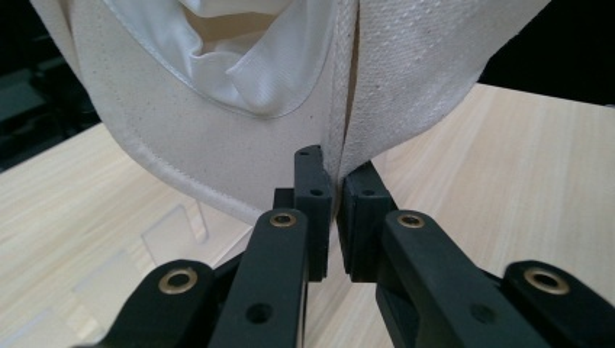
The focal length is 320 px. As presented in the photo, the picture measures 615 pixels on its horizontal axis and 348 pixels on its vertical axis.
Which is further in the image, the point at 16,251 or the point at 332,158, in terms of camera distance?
the point at 16,251

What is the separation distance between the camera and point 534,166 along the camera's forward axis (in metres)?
0.29

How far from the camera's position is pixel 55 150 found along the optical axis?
1.220ft

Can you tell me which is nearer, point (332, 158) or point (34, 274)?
point (332, 158)

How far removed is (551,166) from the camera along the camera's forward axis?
293 mm

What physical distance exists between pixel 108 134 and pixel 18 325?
241mm

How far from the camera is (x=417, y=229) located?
73mm

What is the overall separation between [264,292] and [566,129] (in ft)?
1.32

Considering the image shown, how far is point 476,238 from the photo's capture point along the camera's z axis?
239 mm

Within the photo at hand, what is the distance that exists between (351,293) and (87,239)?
22.3 centimetres

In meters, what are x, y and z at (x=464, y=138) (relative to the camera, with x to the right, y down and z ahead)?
(0.167, -0.038, 0.334)

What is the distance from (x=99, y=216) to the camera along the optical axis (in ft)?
0.93

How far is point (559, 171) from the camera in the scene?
28.7cm

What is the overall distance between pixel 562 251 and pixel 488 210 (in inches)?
2.14

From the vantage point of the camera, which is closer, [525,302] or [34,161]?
[525,302]

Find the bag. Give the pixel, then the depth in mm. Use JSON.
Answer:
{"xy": [341, 131], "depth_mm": 90}

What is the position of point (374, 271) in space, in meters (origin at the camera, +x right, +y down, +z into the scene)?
(0.019, 0.028, 0.089)

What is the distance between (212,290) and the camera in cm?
6.1
